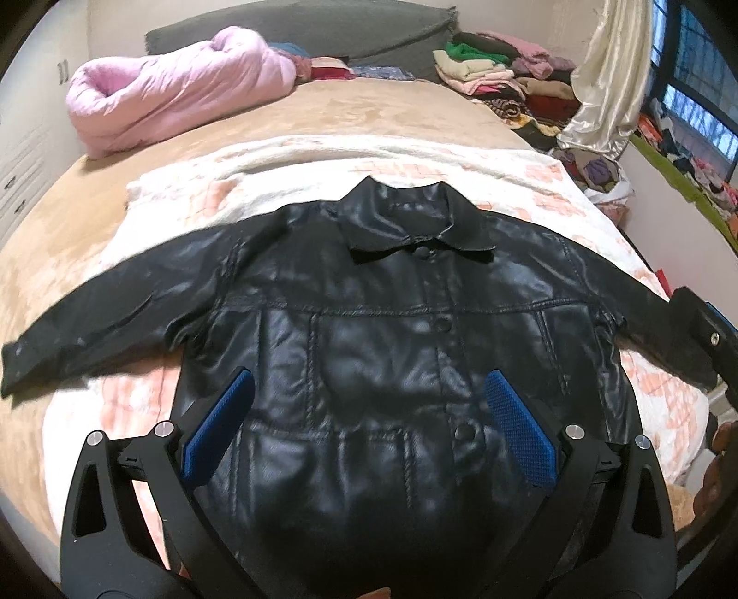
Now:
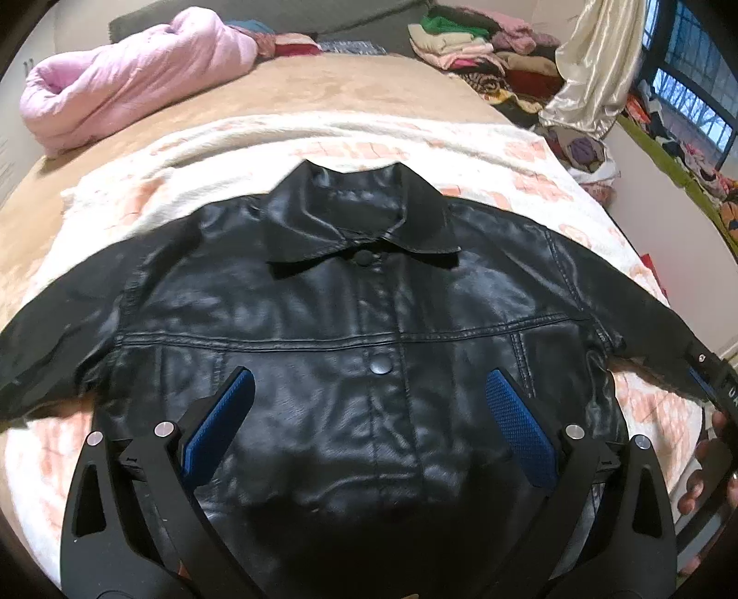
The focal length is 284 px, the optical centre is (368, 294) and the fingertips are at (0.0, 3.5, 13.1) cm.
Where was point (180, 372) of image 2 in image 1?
[278, 330]
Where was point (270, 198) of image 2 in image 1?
[343, 203]
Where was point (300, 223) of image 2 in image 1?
[372, 224]
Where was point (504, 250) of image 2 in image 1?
[527, 251]
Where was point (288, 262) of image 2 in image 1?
[366, 252]
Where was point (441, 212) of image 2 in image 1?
[478, 221]
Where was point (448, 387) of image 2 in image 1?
[490, 345]
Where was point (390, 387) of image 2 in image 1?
[451, 342]
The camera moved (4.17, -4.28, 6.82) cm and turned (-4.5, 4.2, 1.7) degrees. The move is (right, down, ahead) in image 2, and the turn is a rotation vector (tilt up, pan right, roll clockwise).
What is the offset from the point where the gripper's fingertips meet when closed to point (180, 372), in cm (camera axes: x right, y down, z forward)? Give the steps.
Same point in image 1: (278, 330)
Lens distortion: too large to triangulate
Depth by eye ≈ 16.7 cm
Right of the camera ≈ -13.7 cm
Down from the camera ≈ 5.7 cm
From the fingertips = (right, down, depth) − fingertips = (-13.7, 5.7, 16.7) − (0.0, 3.5, 13.1) = (-13.7, 2.2, 3.6) cm
Between the fingers? no
